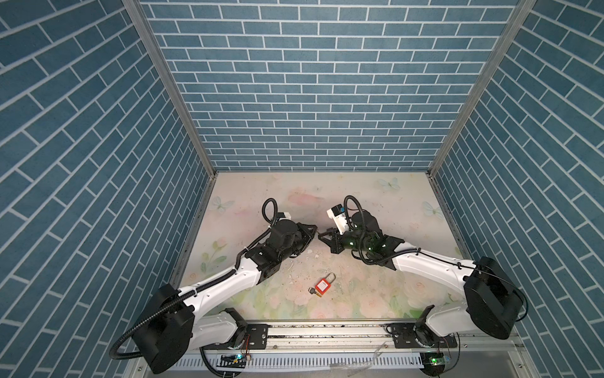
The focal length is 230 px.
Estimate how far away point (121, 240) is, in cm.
67.9
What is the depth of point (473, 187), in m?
0.96
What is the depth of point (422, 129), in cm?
107.6
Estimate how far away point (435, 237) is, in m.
1.00
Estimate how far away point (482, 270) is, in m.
0.49
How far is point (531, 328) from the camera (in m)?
0.71
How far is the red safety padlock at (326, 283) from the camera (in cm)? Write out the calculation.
True size: about 9.4 cm
Edge pixels: (317, 292), (335, 274)
Apparent size = sqrt((335 - 317)^2 + (292 - 274)^2) = 25 px
Distance = focal length * true size / apparent size = 230 * 9.4 / 25 = 86.5 cm
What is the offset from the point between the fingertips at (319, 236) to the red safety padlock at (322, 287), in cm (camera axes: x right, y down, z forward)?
1.2, 18.9, 2.9
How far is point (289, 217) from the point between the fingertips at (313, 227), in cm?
9.8
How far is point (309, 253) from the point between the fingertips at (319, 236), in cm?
16.6
